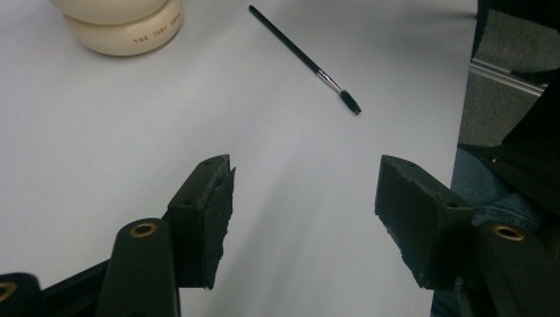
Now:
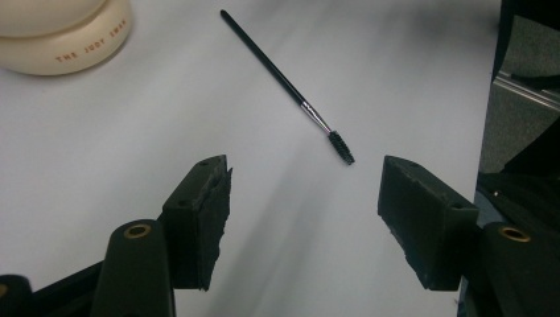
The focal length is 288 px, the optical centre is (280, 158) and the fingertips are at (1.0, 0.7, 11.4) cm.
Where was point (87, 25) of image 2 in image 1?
[156, 16]
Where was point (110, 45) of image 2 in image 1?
[168, 32]
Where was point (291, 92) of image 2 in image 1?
[308, 63]
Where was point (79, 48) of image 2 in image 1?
[149, 33]
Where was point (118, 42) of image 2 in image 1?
[174, 30]
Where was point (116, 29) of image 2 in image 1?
[174, 19]
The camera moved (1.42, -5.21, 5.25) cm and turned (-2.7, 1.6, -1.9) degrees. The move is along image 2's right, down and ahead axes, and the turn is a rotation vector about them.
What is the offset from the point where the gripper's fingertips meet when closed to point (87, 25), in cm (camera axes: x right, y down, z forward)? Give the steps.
In image 1: (156, 16)
Lens distortion: small
Without the rotation = (156, 16) rotated by (2.7, -1.6, 1.9) degrees = (148, -8)
Shift in x = 148 - 87 = 61 px
Pixels from centre = 148 - 280 = -132 px
Depth = (focal length * move right - pixels from centre * move ahead) / shift = (288 * 1.42 - (-132) * 5.25) / 61 = (408.96 - (-693)) / 61 = 1101.96 / 61 = 18.1 cm
Right of the camera ≈ -12.3 cm
Down from the camera ≈ -8.4 cm
From the fingertips = (right, down, depth) - fingertips = (-12.3, -8.4, 18.1) - (1.0, 0.7, 11.4) = (-13.3, -9.1, 6.7) cm
Between the fingers? no
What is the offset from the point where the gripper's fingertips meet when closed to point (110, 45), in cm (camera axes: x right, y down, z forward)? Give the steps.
In image 1: (168, 32)
Lens distortion: small
Without the rotation = (168, 32) rotated by (2.7, -1.6, 1.9) degrees = (161, 10)
Shift in x = 161 - 110 = 51 px
Pixels from centre = 161 - 280 = -119 px
Depth = (focal length * move right - pixels from centre * move ahead) / shift = (288 * 1.42 - (-119) * 5.25) / 51 = (408.96 - (-624.75)) / 51 = 1033.71 / 51 = 20.3 cm
Right of the camera ≈ -12.2 cm
Down from the camera ≈ -8.0 cm
From the fingertips = (right, down, depth) - fingertips = (-12.2, -8.0, 20.3) - (1.0, 0.7, 11.4) = (-13.2, -8.7, 8.9) cm
Between the fingers? no
